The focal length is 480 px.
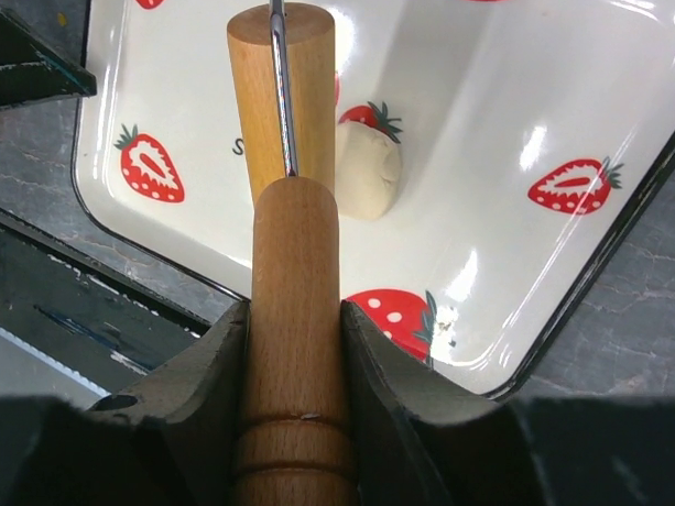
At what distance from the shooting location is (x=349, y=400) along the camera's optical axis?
10.8 cm

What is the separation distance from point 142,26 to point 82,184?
0.452 feet

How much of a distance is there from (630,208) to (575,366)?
0.337 feet

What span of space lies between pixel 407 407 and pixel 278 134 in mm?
130

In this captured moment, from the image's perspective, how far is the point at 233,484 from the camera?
0.304 ft

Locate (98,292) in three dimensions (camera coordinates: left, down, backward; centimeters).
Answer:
(21.4, 3.5, -40.9)

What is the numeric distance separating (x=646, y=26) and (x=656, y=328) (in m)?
0.161

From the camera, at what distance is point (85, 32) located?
0.327m

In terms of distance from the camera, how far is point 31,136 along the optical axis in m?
0.376

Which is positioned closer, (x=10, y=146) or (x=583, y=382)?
(x=583, y=382)

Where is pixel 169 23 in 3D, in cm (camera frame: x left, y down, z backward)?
(11.1, -15.1, -30.5)

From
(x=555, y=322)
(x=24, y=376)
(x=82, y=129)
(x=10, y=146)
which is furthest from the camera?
(x=24, y=376)

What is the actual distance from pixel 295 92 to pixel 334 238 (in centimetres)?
6.0

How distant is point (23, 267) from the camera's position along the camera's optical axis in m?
0.426

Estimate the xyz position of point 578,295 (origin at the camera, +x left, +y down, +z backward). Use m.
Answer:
(-0.139, 0.025, -0.287)

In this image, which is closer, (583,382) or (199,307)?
(583,382)

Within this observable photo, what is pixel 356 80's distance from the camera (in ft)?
0.928

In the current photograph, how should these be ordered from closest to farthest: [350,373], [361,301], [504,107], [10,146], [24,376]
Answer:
[350,373]
[504,107]
[361,301]
[10,146]
[24,376]

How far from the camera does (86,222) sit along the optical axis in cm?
38.8

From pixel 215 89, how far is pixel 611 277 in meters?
0.268

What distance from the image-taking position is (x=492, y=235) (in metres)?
0.289

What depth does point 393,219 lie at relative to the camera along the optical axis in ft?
0.998
